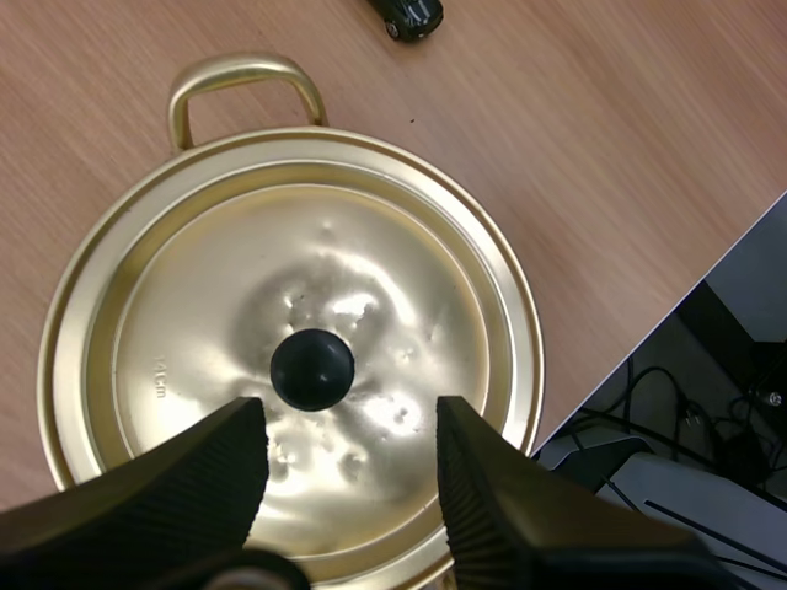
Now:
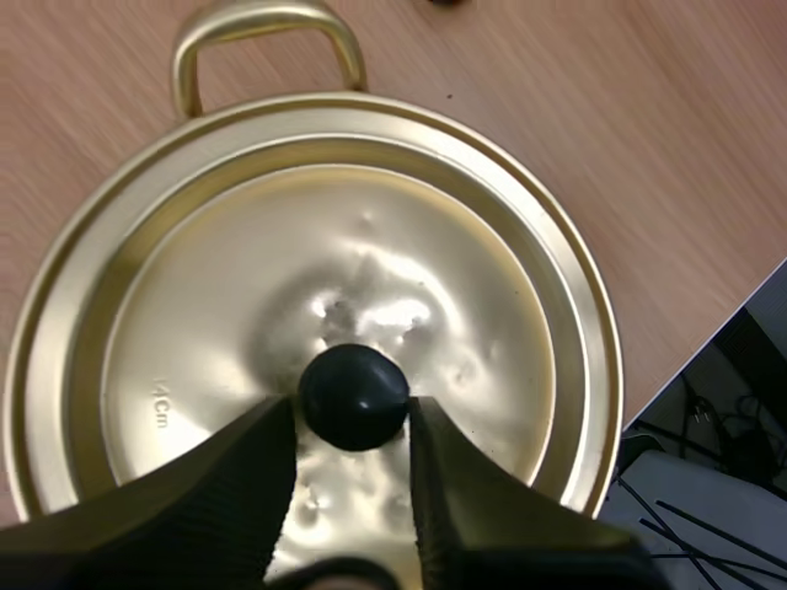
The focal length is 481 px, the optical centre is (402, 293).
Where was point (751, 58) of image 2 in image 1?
[683, 82]
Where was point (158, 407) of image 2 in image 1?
[157, 381]
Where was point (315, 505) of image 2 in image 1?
[285, 460]
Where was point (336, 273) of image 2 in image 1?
[302, 272]
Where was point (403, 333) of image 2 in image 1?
[357, 320]
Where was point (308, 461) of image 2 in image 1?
[278, 424]
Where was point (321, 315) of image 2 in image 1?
[289, 306]
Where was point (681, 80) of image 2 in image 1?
[620, 102]
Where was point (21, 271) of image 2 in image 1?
[43, 276]
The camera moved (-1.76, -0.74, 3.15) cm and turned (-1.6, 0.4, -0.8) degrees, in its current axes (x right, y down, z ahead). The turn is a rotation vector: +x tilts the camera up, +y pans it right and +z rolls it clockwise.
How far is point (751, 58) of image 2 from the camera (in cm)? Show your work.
In image 1: (683, 82)
Lens distortion: small
Without the rotation = (683, 82) rotated by (1.6, -0.4, 0.8) degrees = (685, 71)
Shift in x = 685 - 751 = -66 px
Pixels from centre = 685 - 402 = 283 px
Depth = (focal length * move right - pixels from centre * move ahead) / shift = (481 * (-1.76) - 283 * 3.15) / (-66) = (-846.56 - 891.45) / (-66) = -1738.01 / (-66) = 26.3 cm
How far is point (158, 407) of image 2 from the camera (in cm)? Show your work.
In image 1: (157, 381)
Lens distortion: small
Without the rotation = (157, 381) rotated by (1.6, -0.4, 0.8) degrees = (153, 364)
Shift in y = 364 - 407 = -43 px
Pixels from centre = 364 - 293 = 71 px
Depth = (focal length * move down - pixels from centre * move ahead) / shift = (481 * (-0.74) - 71 * 3.15) / (-43) = (-355.94 - 223.65) / (-43) = -579.59 / (-43) = 13.5 cm
